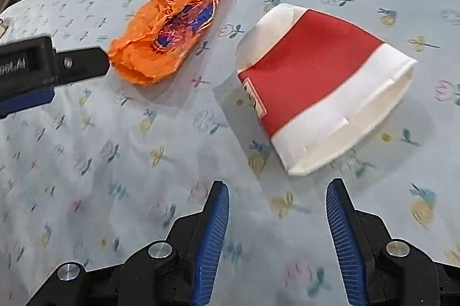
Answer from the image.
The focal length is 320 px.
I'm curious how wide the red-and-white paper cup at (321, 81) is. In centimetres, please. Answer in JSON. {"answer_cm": 7.8}
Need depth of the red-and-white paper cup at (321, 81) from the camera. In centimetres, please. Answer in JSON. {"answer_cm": 16.3}
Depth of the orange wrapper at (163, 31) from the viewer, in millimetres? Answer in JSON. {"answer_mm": 264}
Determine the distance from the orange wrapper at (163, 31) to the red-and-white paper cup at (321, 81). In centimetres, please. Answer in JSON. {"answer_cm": 17.1}
